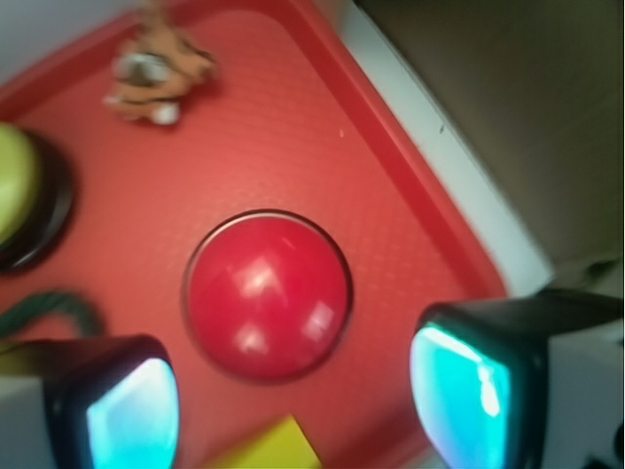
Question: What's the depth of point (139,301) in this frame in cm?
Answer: 17.3 centimeters

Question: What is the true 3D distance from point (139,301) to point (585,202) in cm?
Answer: 23.9 centimeters

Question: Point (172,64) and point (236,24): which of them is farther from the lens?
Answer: point (236,24)

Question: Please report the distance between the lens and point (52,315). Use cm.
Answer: 16.5 centimeters

